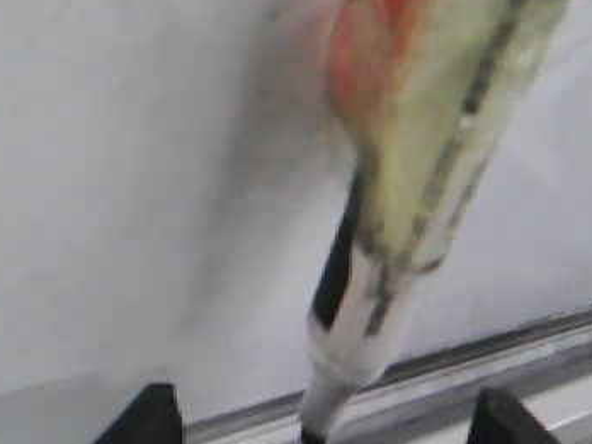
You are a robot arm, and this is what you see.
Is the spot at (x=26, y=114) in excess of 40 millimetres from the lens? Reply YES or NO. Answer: YES
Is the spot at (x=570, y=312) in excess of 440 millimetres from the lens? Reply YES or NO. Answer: NO
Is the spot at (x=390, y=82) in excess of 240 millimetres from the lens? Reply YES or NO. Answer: NO
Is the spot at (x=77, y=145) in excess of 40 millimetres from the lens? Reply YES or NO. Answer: YES
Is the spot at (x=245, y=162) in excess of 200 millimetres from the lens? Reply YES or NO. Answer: NO
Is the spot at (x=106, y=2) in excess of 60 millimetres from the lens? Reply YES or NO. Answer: YES
